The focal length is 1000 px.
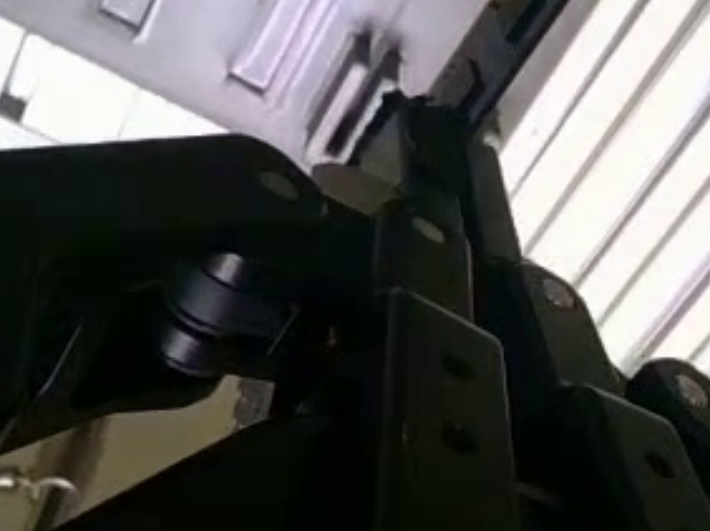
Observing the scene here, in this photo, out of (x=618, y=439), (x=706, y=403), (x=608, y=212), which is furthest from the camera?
(x=608, y=212)

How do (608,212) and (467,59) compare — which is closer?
(467,59)

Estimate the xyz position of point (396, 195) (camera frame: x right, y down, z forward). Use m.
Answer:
(0.006, -0.009, 0.132)

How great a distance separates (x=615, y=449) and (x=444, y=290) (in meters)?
0.027

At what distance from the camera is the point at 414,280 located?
0.347 ft

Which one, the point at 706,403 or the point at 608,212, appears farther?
the point at 608,212

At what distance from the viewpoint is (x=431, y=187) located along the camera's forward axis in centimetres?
13.7

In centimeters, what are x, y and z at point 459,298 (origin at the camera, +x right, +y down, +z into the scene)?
(1.1, 0.3, 10.9)

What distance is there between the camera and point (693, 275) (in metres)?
0.351

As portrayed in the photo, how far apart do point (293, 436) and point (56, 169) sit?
1.34 inches

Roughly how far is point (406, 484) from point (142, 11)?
251 mm

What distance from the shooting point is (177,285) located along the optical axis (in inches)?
4.03

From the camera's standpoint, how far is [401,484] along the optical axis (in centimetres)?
7.4

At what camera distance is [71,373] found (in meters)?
0.096

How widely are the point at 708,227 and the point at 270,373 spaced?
10.55 inches

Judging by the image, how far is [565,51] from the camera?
30.8cm

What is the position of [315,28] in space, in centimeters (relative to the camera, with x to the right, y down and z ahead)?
(-1.2, -7.2, 30.2)

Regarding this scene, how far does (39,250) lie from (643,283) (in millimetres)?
298

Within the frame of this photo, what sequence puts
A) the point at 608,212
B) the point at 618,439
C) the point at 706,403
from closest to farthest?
the point at 618,439
the point at 706,403
the point at 608,212

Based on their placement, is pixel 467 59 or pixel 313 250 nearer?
pixel 313 250

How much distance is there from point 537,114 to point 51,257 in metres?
0.258

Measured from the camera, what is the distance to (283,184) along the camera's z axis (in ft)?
0.363

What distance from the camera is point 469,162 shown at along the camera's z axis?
0.147 metres
